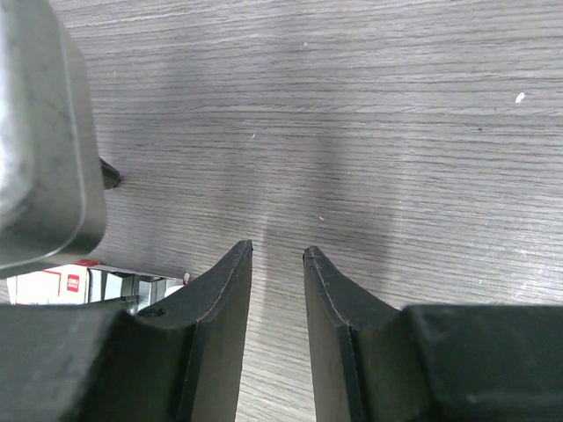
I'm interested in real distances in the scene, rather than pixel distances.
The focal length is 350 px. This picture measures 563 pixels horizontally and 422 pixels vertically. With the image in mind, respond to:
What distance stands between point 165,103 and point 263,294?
117 millimetres

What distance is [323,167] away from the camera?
15.9 cm

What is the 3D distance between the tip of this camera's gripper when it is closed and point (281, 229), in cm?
2.0

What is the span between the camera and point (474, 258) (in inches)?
5.41

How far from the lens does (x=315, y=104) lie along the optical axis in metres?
0.160

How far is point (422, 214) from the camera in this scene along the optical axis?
0.473 ft

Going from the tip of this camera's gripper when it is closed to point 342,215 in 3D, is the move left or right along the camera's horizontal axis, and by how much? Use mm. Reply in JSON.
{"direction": "right", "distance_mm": 30}

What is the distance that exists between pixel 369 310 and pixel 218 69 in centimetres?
14.9

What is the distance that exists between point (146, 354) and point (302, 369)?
0.444 ft

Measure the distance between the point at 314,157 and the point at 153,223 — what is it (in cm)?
10.0

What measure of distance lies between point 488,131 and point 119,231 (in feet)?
0.645

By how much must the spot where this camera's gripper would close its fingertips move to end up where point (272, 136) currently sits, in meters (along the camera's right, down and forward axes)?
(-0.002, -0.054, 0.019)

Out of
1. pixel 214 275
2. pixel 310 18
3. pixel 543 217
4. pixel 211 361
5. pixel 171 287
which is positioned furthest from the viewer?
pixel 171 287

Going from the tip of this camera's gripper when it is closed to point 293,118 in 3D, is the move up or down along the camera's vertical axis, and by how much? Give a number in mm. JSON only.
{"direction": "up", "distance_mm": 62}

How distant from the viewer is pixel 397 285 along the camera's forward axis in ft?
0.486

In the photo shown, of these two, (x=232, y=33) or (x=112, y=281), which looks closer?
(x=232, y=33)

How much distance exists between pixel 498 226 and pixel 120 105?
205mm

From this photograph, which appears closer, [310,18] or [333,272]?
[333,272]

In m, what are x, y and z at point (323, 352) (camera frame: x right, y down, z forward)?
(0.009, 0.033, 0.080)

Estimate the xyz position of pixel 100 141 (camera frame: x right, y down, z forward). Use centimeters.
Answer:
(-11.1, -4.2, 20.8)

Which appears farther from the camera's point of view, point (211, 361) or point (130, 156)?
point (130, 156)

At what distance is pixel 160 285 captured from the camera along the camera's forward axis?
192 mm

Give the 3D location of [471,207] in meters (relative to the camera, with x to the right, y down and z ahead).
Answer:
(0.076, -0.001, 0.138)

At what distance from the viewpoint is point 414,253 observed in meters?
0.145

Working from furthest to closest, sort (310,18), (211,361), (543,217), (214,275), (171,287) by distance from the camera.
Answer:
1. (171,287)
2. (310,18)
3. (543,217)
4. (214,275)
5. (211,361)

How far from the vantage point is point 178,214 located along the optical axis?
189 mm

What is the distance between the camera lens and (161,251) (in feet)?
0.634
